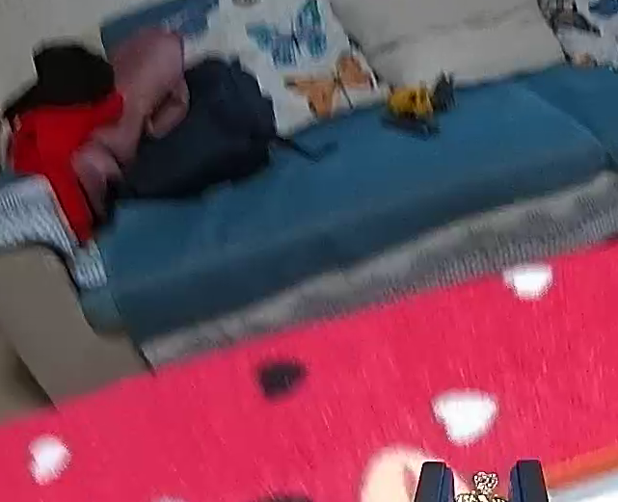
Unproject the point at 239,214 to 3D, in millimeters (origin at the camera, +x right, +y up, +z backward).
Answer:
(-140, 73, -1176)

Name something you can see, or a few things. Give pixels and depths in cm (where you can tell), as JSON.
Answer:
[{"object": "blue sofa", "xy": [436, 136], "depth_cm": 127.3}, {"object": "gold flower pendant", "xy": [484, 497]}]

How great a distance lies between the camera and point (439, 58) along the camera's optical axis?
150.1cm

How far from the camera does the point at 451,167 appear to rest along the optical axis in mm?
1150

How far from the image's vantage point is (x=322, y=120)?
1.45 meters

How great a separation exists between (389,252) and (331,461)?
0.85m

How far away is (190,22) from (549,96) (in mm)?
943

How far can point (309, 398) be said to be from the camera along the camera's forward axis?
1.081 feet

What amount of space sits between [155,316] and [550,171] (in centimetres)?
83.4

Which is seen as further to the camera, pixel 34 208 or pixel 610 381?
pixel 34 208

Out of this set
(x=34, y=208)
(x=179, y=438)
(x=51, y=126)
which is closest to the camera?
(x=179, y=438)

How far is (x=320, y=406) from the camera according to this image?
323 mm

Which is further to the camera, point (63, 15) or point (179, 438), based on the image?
point (63, 15)

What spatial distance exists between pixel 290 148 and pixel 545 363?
110.9cm

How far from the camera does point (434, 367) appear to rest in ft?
1.06

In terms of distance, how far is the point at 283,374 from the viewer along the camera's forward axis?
0.35 metres

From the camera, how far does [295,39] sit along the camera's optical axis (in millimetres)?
1498

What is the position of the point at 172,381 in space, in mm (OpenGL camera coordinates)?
(-91, -80, -371)
